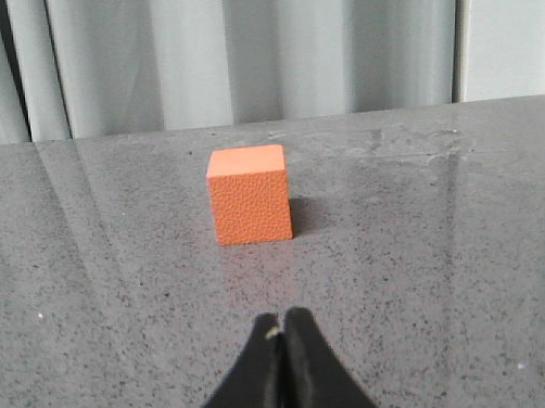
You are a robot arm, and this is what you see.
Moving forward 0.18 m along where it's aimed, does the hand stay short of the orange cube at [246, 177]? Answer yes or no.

Yes

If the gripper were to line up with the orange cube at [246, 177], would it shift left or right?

Left, that's it.

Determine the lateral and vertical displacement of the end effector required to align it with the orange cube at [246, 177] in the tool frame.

Move the gripper 0.030 m left and 0.049 m down.

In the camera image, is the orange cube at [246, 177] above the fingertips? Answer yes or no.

Yes.

